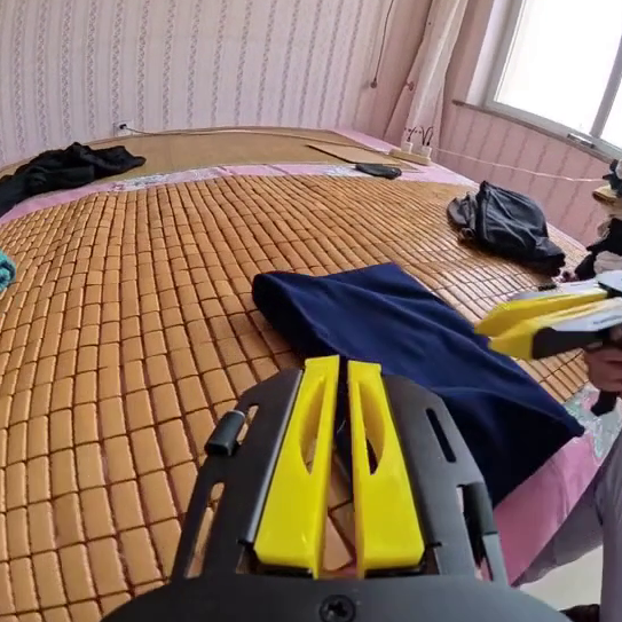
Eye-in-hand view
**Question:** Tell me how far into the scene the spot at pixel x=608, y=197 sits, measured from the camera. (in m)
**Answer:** 0.513m

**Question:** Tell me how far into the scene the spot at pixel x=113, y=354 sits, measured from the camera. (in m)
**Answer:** 0.304m

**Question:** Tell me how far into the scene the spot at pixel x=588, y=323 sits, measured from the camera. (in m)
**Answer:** 0.151m

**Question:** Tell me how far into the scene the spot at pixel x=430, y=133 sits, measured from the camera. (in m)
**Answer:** 1.939m

